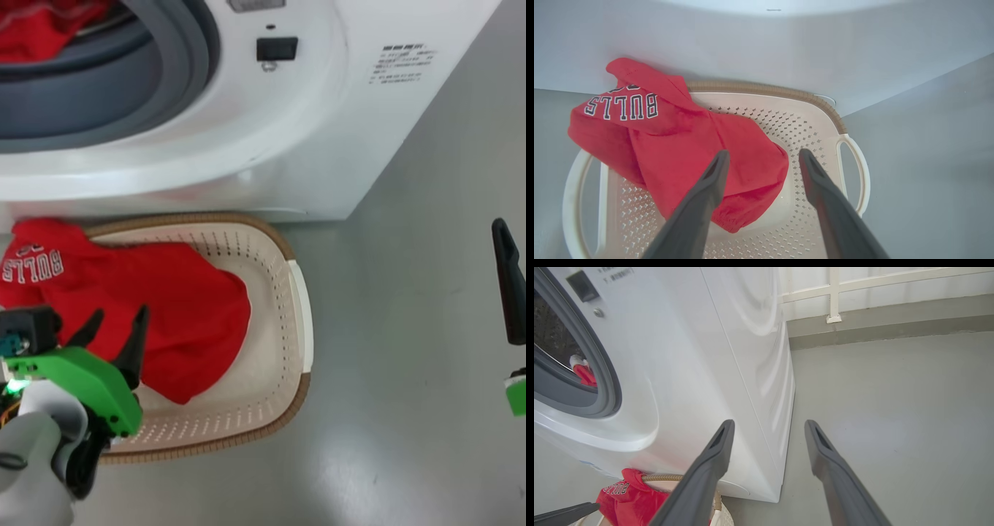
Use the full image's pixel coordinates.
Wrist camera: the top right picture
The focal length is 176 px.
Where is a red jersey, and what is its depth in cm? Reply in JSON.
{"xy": [678, 151], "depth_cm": 21.0}
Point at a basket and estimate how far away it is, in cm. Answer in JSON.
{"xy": [785, 94], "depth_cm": 23.9}
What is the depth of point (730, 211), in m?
0.257
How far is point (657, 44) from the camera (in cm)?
16.1
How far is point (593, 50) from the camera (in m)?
0.170
